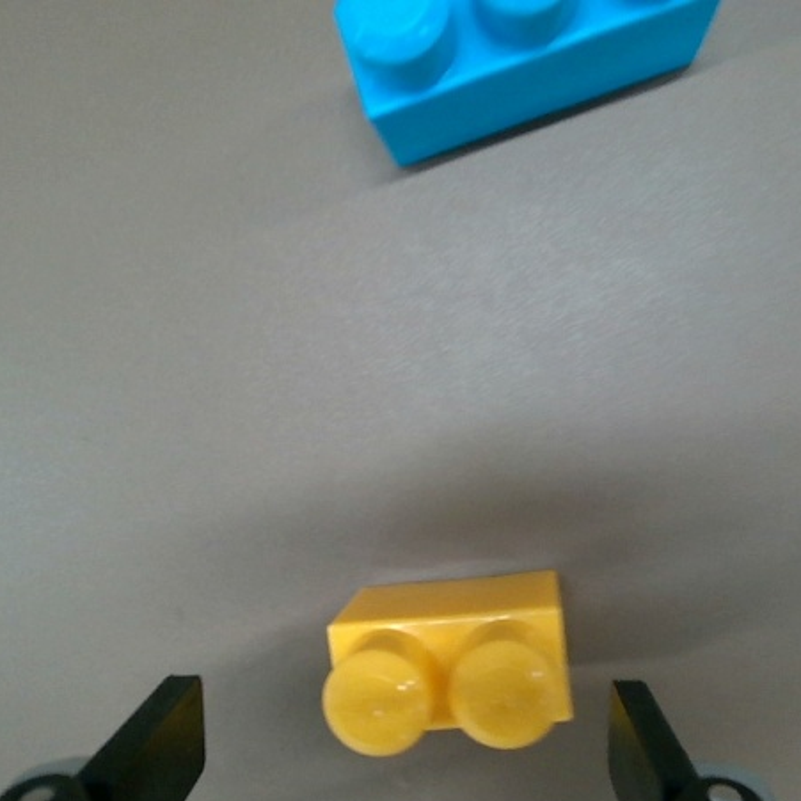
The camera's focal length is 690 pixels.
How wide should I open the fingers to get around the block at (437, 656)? 6.0 centimetres
